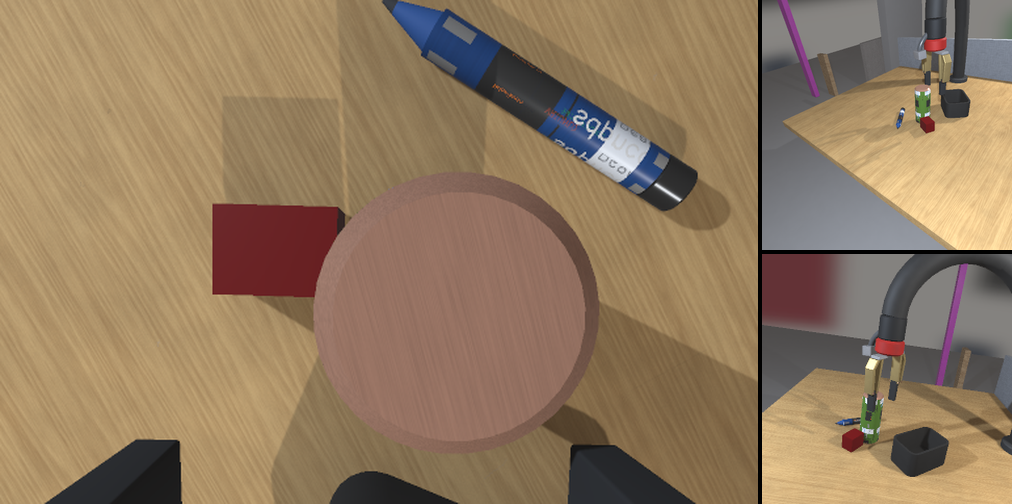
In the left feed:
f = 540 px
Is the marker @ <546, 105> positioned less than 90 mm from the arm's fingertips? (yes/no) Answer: no
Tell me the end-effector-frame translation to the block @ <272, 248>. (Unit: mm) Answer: 37 mm left, 50 mm up, 86 mm forward
